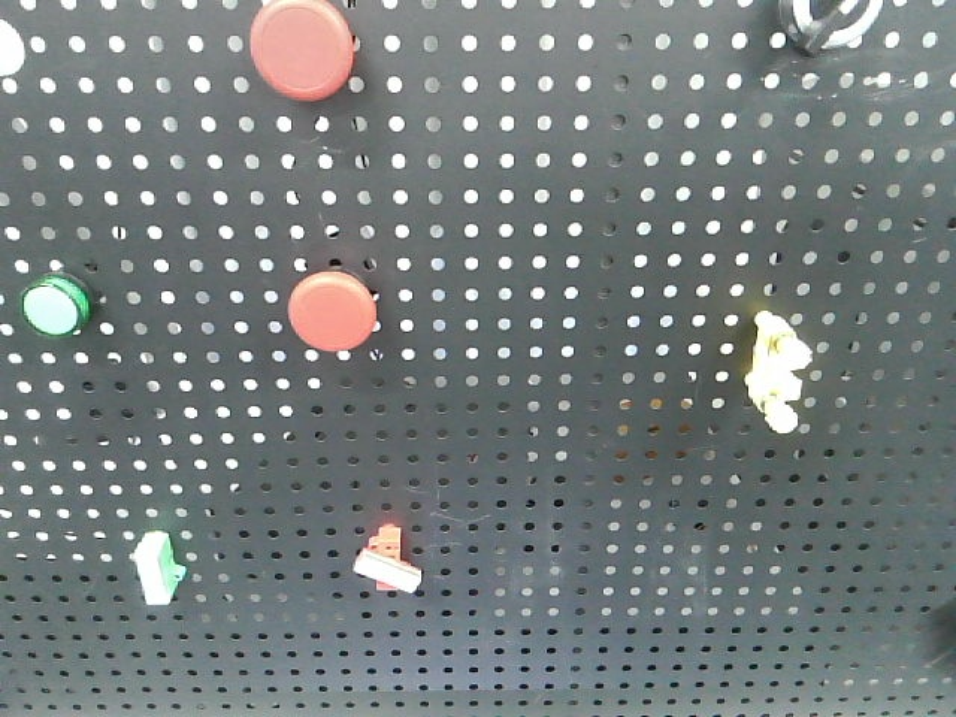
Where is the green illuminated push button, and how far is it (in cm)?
(56, 305), 33.3 cm
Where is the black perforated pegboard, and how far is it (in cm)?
(547, 357), 36.6 cm
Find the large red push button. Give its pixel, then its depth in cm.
(305, 51), 28.0 cm
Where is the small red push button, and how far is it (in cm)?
(330, 311), 32.6 cm
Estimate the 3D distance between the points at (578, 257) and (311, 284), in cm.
12.2
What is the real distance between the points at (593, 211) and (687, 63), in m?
0.07
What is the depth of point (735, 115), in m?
0.32
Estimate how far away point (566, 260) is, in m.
0.34
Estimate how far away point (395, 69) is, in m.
0.31
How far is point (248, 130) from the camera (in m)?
0.32
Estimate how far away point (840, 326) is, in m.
0.36
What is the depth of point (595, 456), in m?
0.39
